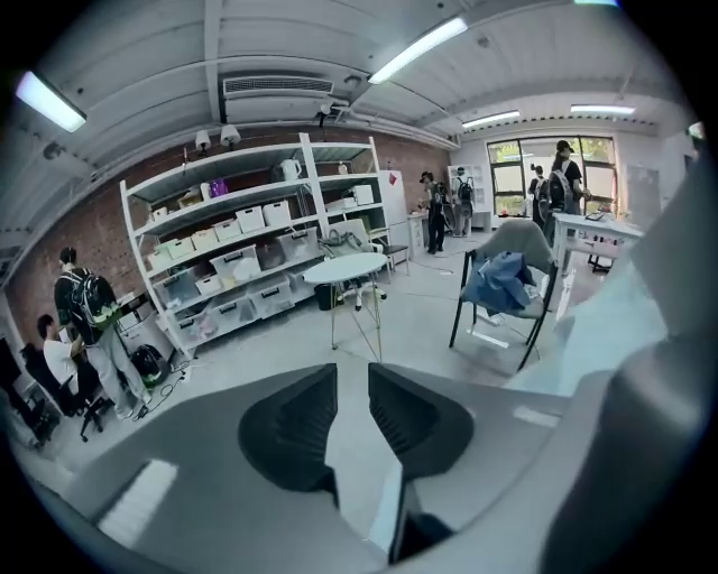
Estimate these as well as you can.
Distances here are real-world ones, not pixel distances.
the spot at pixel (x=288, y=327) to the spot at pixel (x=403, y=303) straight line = 1.26 m.
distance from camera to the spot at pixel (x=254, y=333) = 1.74 m.
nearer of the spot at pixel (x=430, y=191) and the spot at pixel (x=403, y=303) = The spot at pixel (x=403, y=303).
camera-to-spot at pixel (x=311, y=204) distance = 2.40 m.
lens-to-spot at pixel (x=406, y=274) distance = 2.47 m.
